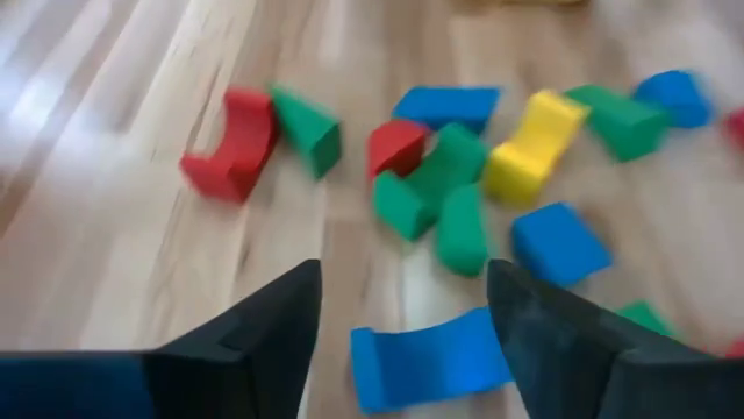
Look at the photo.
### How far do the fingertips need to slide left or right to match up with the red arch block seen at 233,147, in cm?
The lateral shift required before the jaws line up with the red arch block seen at 233,147 is 9.5 cm to the left.

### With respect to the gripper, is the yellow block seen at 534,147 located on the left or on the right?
The yellow block seen at 534,147 lies to the gripper's right.

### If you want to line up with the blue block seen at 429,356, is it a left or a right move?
Aligning the TCP with the blue block seen at 429,356 requires a shift to the right.

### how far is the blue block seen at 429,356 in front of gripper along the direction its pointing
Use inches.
The approach depth from the fingertips to the blue block seen at 429,356 is about 1.5 in.

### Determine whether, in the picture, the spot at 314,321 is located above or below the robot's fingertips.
The spot at 314,321 appears below the robot's fingertips in the picture.

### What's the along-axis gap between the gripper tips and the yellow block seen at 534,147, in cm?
The fingertips would draw level with the yellow block seen at 534,147 after a forward move of 11.9 cm.

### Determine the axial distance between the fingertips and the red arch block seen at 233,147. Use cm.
Along the gripper's pointing direction, the red arch block seen at 233,147 lies ahead of the fingertips by 12.8 cm.

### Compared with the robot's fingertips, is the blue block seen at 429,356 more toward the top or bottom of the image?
The blue block seen at 429,356 is closer to the bottom edge than the robot's fingertips.

